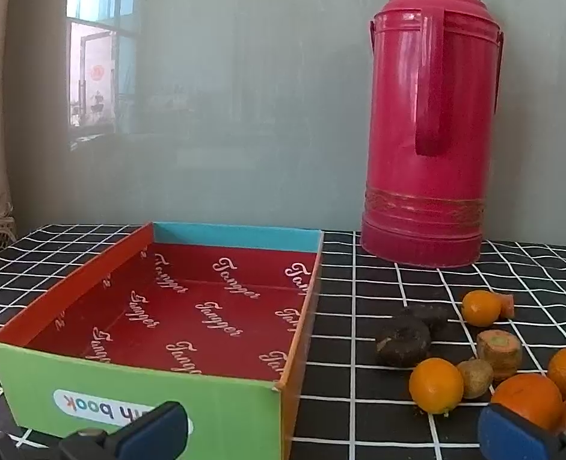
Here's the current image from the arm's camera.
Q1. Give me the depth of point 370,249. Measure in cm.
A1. 51.4 centimeters

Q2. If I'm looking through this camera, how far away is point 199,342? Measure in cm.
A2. 31.2 centimeters

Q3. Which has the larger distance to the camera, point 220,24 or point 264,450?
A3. point 220,24

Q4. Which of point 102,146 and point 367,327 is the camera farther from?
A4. point 102,146

